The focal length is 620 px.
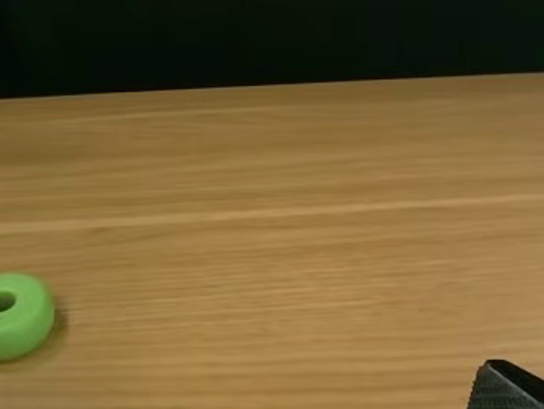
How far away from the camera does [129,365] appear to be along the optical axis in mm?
307

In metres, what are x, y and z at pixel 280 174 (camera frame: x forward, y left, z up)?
(0.478, -0.005, 0.023)

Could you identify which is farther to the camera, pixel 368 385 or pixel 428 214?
pixel 428 214

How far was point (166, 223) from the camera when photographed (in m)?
0.415

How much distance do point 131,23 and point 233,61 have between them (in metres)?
0.126

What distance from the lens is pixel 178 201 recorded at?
0.439 m

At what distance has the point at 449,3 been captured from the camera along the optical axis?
2.363ft

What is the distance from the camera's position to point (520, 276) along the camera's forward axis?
1.275 ft

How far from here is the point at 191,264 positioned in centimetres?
37.9

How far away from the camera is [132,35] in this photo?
686 millimetres

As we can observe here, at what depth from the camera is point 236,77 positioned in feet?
2.393

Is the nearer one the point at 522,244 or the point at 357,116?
the point at 522,244

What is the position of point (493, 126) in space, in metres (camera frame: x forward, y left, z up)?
(0.565, -0.187, 0.068)

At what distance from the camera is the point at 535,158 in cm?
51.8

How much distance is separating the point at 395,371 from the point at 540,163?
10.43 inches

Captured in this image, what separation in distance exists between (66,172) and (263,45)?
331 mm

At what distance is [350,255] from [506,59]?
0.475 metres

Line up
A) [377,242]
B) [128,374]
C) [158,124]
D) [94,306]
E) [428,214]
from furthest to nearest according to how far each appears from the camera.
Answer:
[158,124] > [428,214] > [377,242] > [94,306] > [128,374]

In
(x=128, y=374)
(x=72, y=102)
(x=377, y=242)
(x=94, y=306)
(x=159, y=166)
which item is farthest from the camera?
(x=72, y=102)

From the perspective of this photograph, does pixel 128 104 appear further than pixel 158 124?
Yes

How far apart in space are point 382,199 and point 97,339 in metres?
0.228

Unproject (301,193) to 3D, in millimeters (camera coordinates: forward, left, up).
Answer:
(456, -20, 8)

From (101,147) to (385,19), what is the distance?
0.381 m
